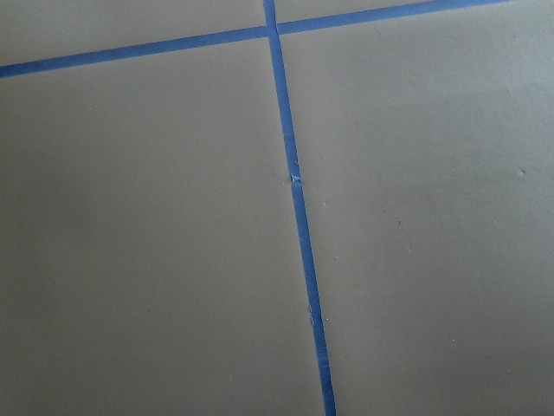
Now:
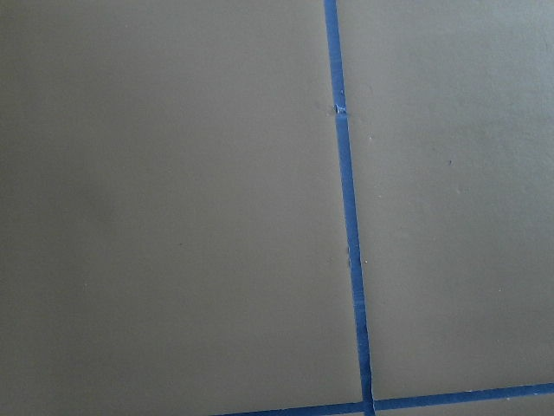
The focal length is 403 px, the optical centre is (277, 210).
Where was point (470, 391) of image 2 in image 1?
out of view
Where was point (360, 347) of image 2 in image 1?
[326, 402]
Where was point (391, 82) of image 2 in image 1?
[341, 152]
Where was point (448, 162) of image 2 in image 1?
[398, 223]
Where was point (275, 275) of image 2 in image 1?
[242, 336]
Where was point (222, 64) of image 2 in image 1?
[182, 141]
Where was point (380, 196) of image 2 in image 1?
[337, 257]
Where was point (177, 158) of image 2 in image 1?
[143, 229]
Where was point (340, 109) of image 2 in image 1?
[295, 178]
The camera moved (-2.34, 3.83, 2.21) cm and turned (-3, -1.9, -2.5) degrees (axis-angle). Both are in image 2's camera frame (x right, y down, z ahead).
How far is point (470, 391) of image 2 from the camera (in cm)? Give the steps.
Match in image 1: out of view, so can't triangulate
Depth: about 35.7 cm
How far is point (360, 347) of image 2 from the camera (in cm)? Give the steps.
Match in image 1: (326, 402)
Lens distortion: small
Corrected for the turn = (326, 402) rotated by (3, 1.9, 2.5) degrees = (330, 380)
Shift in y = 380 - 347 = 33 px
Pixels from centre = 380 - 210 = 170 px
Depth = (focal length * move down - pixels from centre * move ahead) / shift = (403 * 3.83 - 170 * 2.21) / 33 = (1543.49 - 375.7) / 33 = 1167.79 / 33 = 35.4 cm
